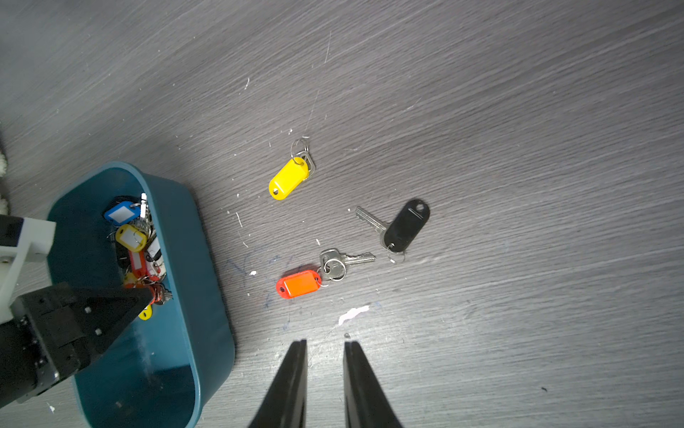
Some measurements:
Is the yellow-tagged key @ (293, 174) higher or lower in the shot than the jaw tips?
higher
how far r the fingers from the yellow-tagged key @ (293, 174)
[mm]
approx 172 mm
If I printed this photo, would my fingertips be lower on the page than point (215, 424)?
no
